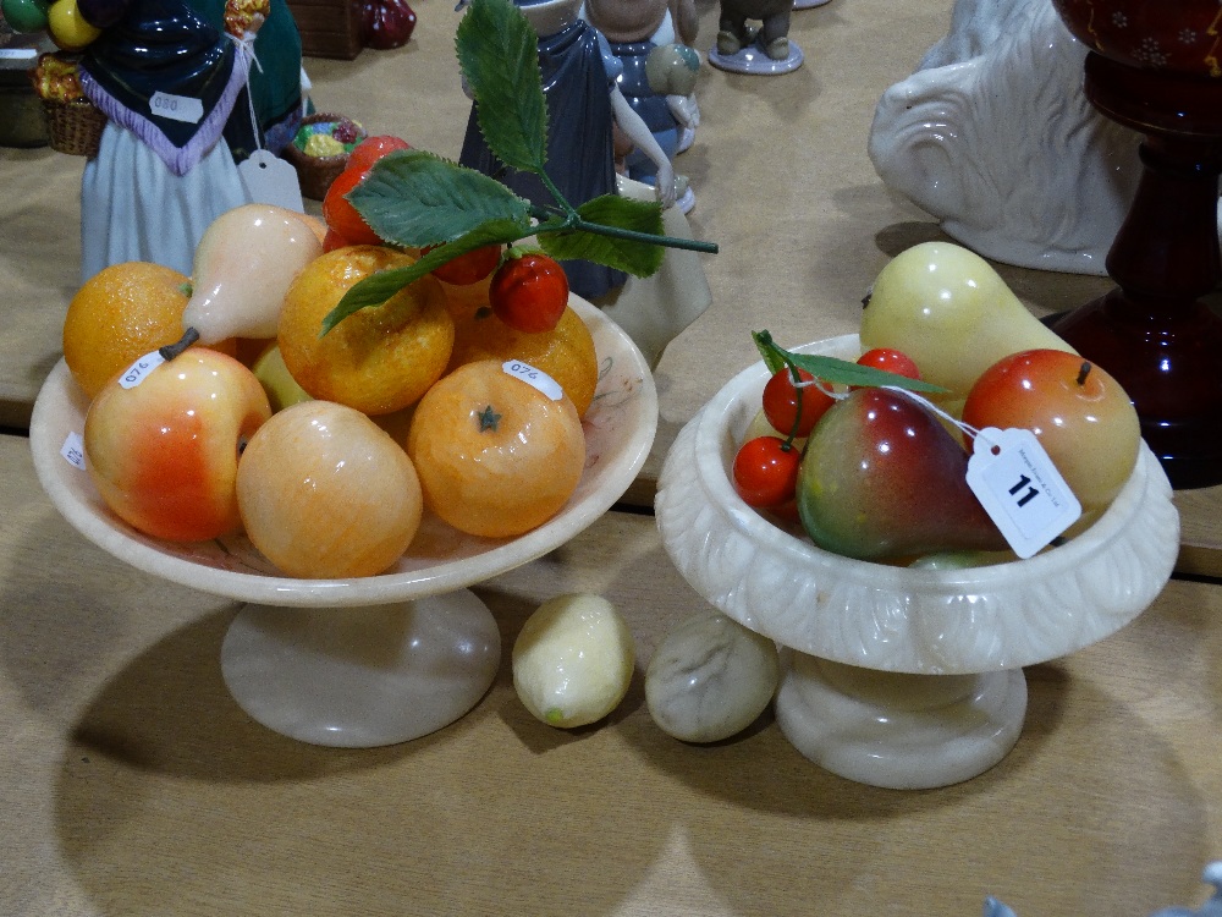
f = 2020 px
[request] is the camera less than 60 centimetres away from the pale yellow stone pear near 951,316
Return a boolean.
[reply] false
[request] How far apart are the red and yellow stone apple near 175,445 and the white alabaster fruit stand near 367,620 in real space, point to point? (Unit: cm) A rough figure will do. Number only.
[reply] 15
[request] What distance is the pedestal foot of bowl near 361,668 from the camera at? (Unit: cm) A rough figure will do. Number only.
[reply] 86
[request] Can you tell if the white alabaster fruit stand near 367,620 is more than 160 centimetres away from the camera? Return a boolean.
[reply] false
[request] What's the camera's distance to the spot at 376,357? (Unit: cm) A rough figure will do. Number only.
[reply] 77
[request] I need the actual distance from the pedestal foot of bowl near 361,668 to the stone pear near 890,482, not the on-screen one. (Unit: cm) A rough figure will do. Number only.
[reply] 26
